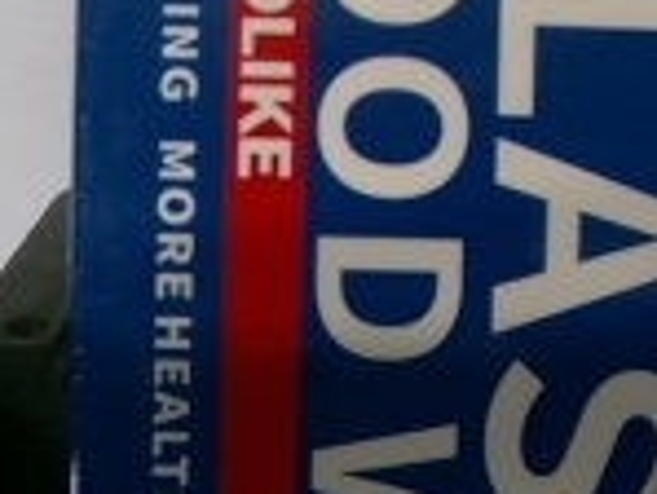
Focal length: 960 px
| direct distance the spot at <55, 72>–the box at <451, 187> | 17.0 centimetres. |
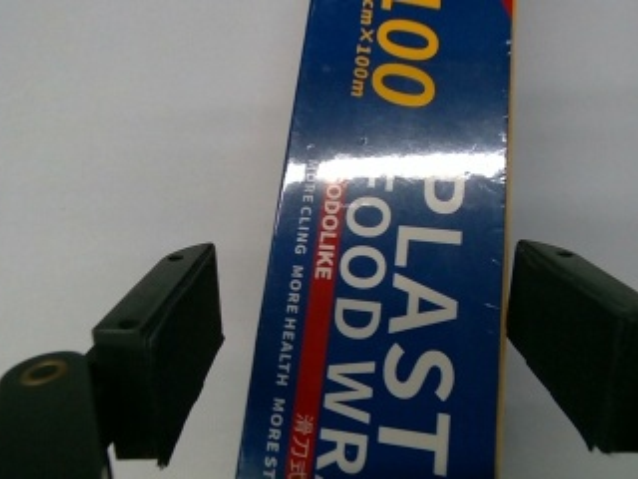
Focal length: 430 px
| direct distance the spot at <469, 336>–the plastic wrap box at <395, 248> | 2.4 centimetres. |
